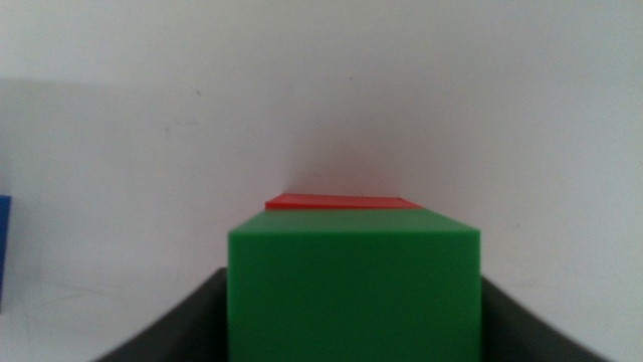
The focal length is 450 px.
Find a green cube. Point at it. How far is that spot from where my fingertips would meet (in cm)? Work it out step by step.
Where the fingertips would meet: at (347, 301), depth: about 11.9 cm
Green cube: at (354, 281), depth: about 9.2 cm
Forward = object depth - fingertip depth = 9.2 - 11.9 = -2.7 cm
Right of the fingertips: about 0.0 cm
Down from the fingertips: about -1.1 cm
Distance = sqrt(forward^2 + right^2 + down^2) = sqrt((-2.7)^2 + 0.0^2 + (-1.1)^2) = 2.9 cm
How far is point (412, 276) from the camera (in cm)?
9.3
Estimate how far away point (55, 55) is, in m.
0.19
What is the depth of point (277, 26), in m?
0.19
